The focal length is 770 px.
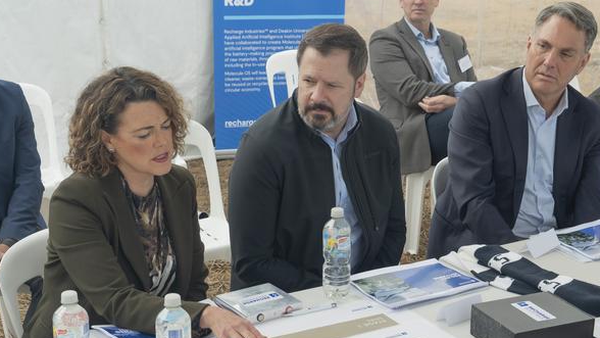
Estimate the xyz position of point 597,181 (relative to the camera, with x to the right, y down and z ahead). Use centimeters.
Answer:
(117, 5, 300)

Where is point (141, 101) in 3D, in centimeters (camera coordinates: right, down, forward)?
(-47, -20, 225)

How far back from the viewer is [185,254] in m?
2.33

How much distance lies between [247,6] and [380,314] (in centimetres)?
442

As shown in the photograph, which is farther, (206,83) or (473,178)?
(206,83)

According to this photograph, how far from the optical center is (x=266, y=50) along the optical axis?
246 inches

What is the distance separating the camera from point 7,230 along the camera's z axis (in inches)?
120

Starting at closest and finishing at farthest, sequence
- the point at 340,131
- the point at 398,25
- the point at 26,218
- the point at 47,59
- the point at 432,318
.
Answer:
the point at 432,318
the point at 340,131
the point at 26,218
the point at 398,25
the point at 47,59

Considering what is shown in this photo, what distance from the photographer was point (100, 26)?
18.6ft

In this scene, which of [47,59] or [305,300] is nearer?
[305,300]

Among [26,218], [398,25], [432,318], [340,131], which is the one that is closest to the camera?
[432,318]

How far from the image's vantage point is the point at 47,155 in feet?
17.9

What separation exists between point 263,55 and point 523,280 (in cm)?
431

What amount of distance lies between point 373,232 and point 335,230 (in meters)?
0.40

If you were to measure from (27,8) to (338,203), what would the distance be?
12.0 feet

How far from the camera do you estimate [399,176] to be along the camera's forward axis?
9.25 ft

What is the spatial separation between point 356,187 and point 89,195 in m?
0.93

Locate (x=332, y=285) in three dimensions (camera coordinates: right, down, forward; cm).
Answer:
(9, 33, 219)

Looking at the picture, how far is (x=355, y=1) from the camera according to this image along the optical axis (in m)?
6.93

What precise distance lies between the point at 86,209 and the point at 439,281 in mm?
1032

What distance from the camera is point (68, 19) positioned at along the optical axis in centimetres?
553

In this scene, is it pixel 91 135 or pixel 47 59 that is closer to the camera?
pixel 91 135

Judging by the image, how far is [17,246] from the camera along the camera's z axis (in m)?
2.29
